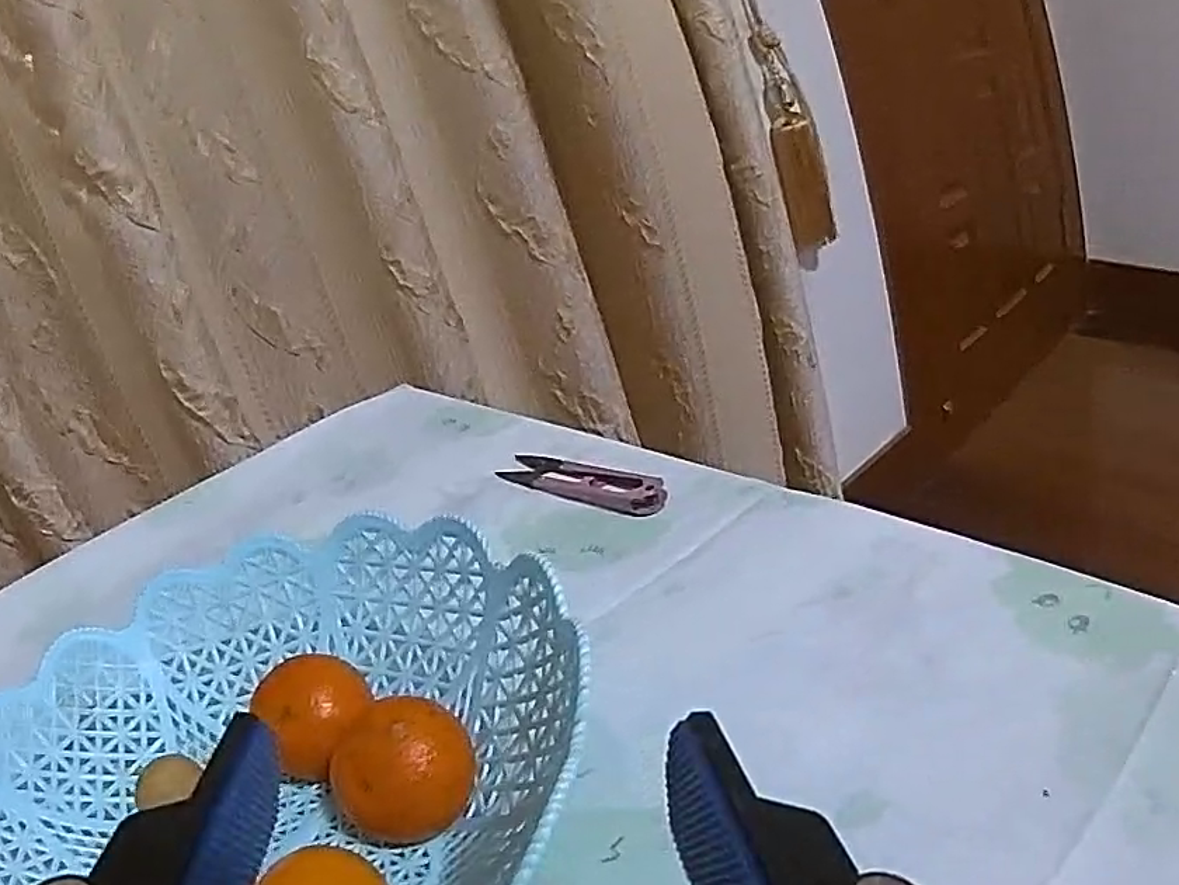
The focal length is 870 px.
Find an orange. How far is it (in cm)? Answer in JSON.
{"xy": [400, 771], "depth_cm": 21.2}
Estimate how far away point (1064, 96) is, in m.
1.585
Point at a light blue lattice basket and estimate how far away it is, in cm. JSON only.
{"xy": [455, 625], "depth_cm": 26.2}
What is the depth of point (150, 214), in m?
0.602
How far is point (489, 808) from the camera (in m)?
0.219
